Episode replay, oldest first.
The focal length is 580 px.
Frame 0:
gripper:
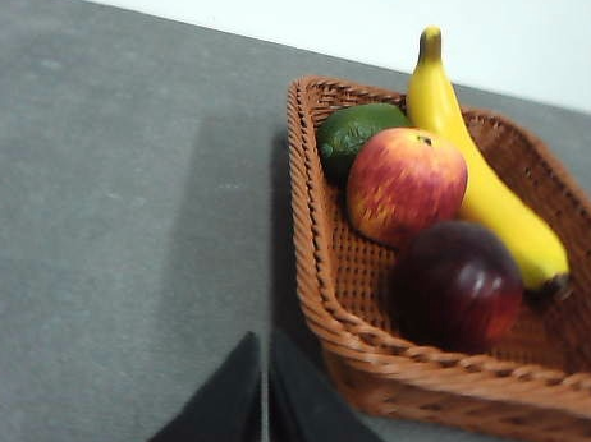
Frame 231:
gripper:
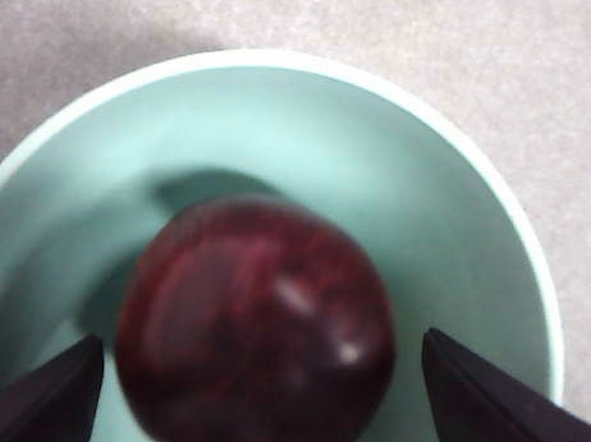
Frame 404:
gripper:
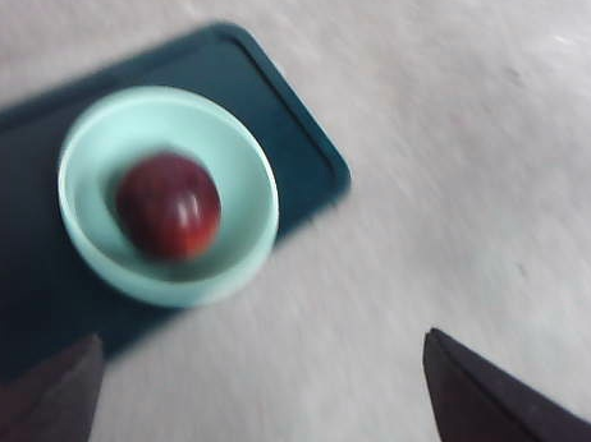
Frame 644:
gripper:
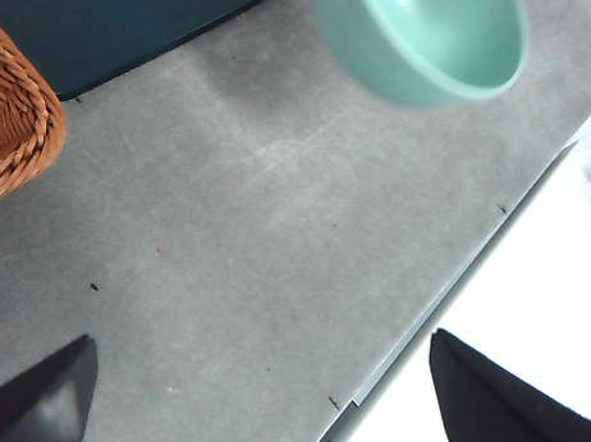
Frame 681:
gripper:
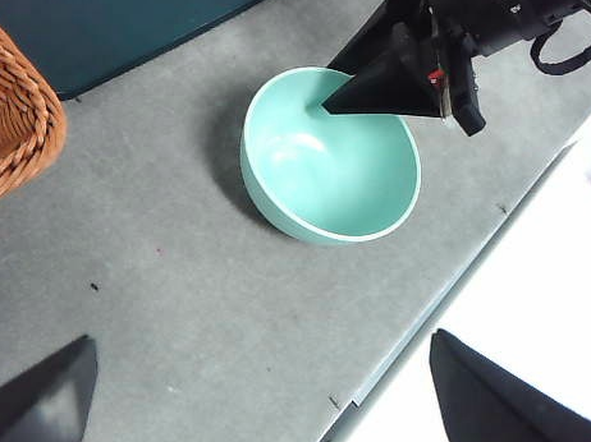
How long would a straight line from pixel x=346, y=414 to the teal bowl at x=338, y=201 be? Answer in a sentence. In the real scene, pixel x=346, y=414 and the teal bowl at x=338, y=201 are separated by 13.9cm, point to point.
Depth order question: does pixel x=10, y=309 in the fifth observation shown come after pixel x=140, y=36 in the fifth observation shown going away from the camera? no
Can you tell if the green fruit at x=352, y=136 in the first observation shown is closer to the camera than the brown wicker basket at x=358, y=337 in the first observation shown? no
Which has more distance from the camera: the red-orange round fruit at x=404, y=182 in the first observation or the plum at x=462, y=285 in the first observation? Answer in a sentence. Between the plum at x=462, y=285 in the first observation and the red-orange round fruit at x=404, y=182 in the first observation, the greater distance from the camera belongs to the red-orange round fruit.
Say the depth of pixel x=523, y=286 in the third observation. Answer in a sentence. The range from the camera to pixel x=523, y=286 in the third observation is 47.3cm.
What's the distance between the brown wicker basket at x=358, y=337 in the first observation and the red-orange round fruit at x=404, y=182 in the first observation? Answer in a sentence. The Euclidean distance from the brown wicker basket at x=358, y=337 in the first observation to the red-orange round fruit at x=404, y=182 in the first observation measures 13.6cm.
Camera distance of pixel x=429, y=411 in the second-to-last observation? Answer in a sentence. Pixel x=429, y=411 in the second-to-last observation has a depth from the camera of 38.2cm.
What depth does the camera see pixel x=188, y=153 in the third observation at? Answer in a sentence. Along the camera's viewing axis, pixel x=188, y=153 in the third observation is 37.5cm out.
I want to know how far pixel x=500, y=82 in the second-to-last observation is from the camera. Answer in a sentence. The image puts pixel x=500, y=82 in the second-to-last observation at a depth of 32.7cm.
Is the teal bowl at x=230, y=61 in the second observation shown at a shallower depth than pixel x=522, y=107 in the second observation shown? yes
